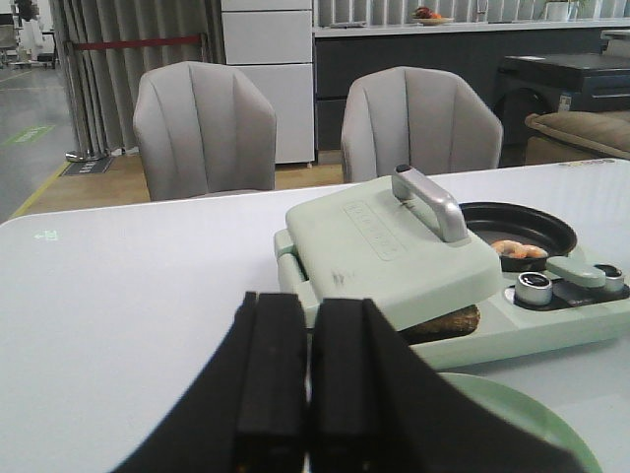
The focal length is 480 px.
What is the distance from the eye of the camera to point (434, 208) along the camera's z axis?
459 mm

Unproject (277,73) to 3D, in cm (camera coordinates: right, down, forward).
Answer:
(-25.6, -93.3, 319.9)

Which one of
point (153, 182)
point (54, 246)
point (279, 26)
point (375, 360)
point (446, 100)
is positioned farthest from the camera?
point (279, 26)

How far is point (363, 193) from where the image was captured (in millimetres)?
594

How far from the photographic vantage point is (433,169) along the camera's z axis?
1.481 metres

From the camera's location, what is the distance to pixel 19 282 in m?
0.655

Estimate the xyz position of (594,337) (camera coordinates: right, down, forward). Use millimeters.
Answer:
(270, 119, 473)

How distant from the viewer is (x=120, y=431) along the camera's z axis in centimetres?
42.1

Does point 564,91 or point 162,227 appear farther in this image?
point 564,91

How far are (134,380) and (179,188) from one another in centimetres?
128.8

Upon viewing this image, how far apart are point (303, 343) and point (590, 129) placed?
1.858 metres

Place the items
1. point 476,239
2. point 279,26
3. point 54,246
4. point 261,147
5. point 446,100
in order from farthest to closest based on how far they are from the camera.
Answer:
point 279,26, point 261,147, point 446,100, point 54,246, point 476,239

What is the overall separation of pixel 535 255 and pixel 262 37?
2.876m

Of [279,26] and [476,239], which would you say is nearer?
[476,239]

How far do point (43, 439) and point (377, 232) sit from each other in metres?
0.354

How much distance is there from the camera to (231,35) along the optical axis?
3099 millimetres

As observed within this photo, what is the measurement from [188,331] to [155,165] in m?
1.148

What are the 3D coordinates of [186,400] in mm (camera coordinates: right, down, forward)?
(-20, 29, 75)

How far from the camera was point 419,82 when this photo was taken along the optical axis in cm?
146.2

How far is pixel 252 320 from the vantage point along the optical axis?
0.331 ft

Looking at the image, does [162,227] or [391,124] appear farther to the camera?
[391,124]

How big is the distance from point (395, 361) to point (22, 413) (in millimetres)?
480

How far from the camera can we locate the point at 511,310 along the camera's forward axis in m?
0.468
